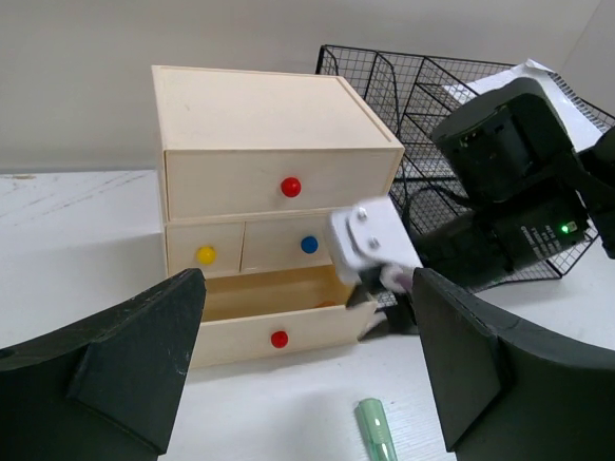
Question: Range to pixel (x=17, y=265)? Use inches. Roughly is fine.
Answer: 20 in

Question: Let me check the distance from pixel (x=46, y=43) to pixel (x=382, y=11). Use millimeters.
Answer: 501 mm

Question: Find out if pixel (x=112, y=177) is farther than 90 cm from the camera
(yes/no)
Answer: No

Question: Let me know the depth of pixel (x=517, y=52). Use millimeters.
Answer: 815 mm

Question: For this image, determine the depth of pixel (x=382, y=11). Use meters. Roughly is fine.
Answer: 0.68 m

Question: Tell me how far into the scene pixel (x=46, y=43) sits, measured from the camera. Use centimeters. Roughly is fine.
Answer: 56 cm

